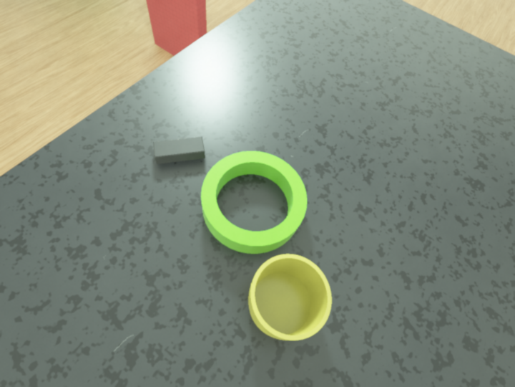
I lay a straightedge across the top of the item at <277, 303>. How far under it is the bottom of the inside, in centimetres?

4.1

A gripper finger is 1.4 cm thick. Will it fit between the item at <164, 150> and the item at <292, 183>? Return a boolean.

True

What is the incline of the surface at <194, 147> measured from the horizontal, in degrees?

1

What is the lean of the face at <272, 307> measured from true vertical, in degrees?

90

